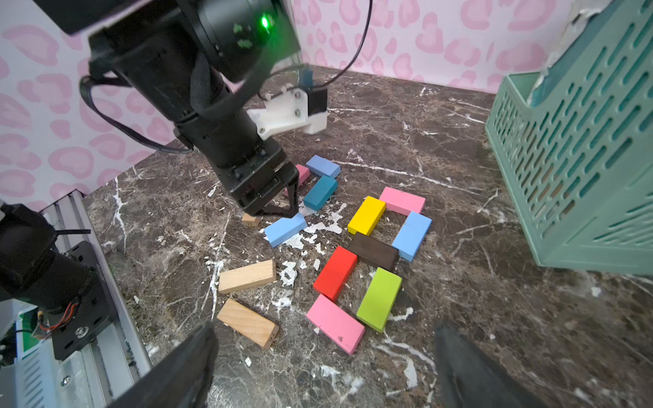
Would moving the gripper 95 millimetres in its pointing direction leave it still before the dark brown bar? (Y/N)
Y.

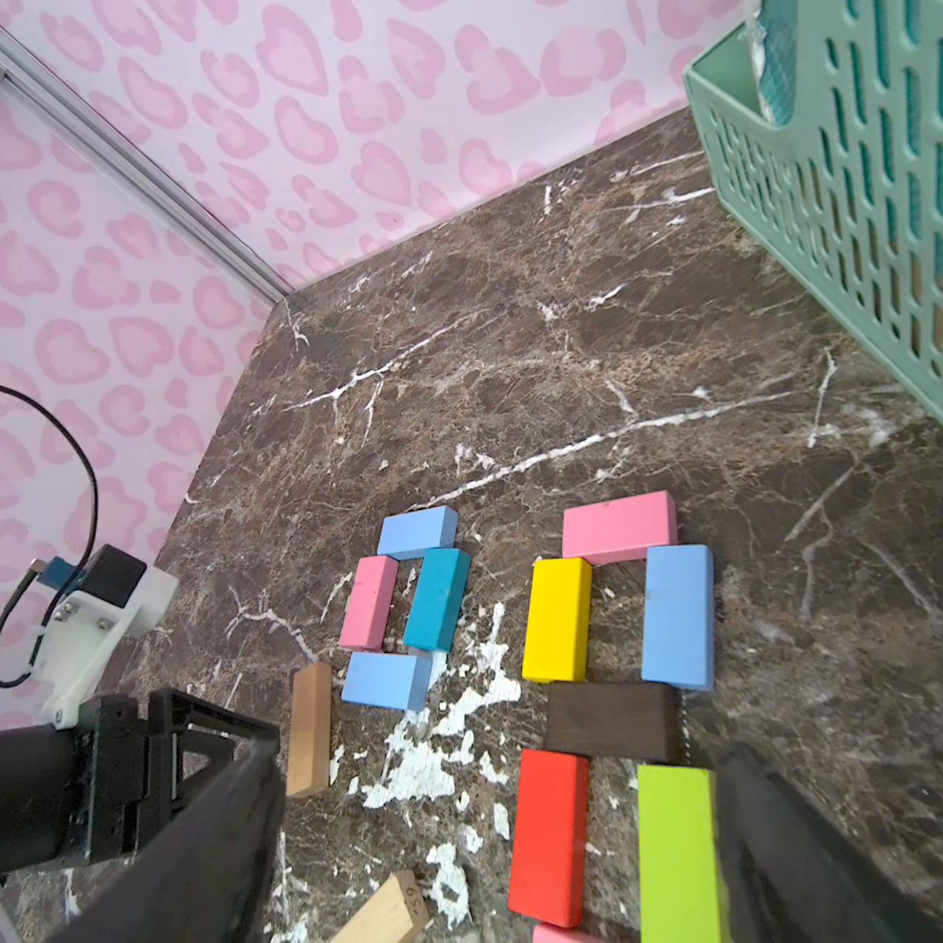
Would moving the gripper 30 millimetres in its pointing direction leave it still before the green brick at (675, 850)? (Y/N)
Y.

